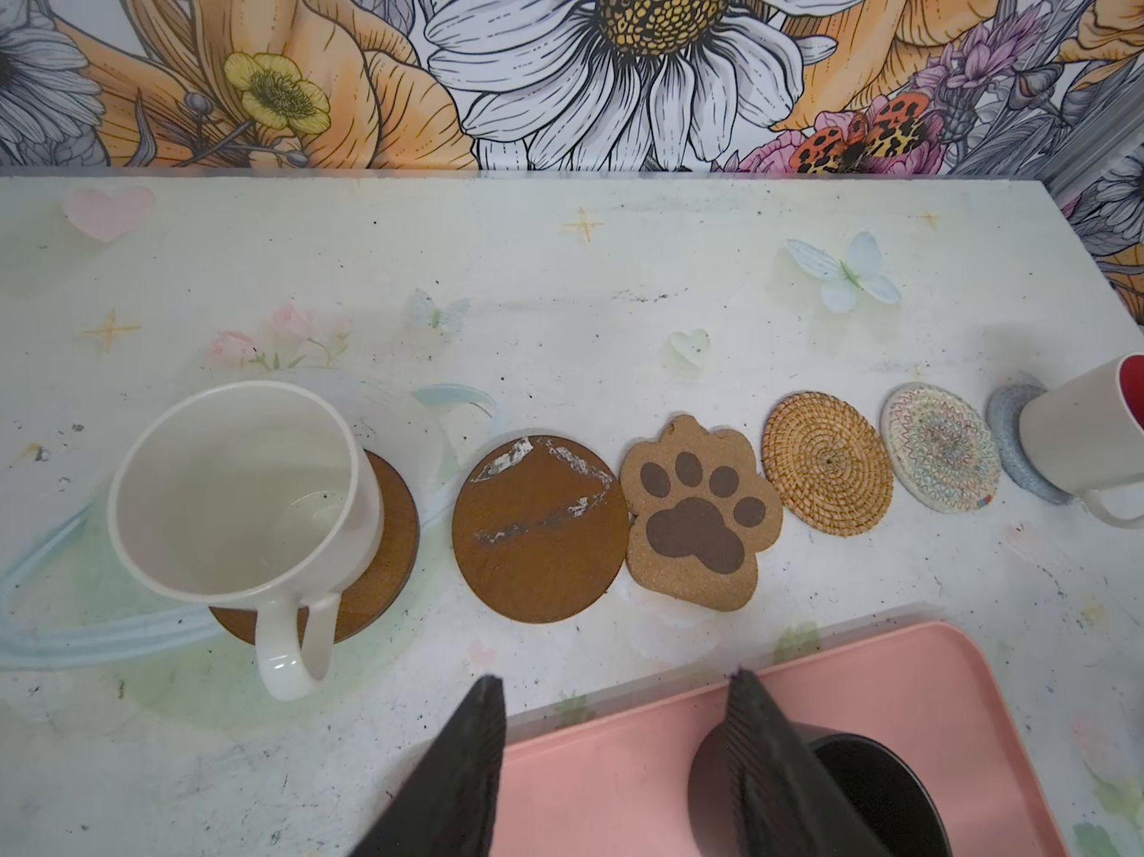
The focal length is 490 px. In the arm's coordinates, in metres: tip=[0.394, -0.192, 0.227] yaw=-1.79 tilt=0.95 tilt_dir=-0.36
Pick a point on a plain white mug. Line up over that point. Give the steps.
Plain white mug: at (237, 494)
Where the gripper would land: (541, 698)
Gap right in the image ~ -0.154 m
Gap up in the image ~ 0.084 m
Image right, in the arm's axes = (cos(yaw), sin(yaw)) = (cos(-1.79), sin(-1.79)) = (-0.217, -0.976)
Image up, in the arm's axes = (-sin(yaw), cos(yaw)) = (0.976, -0.217)
Move = gap right * image right + gap up * image up = -0.154 * (-0.217, -0.976) + 0.084 * (0.976, -0.217) = (0.115, 0.132) m
New position = tip + move = (0.394, -0.192) + (0.115, 0.132) = (0.509, -0.060) m
Length of the move = sqrt(0.115**2 + 0.132**2) = 0.175 m
Already lined up (within 0.02 m)? 0.175 >= 0.02, so no
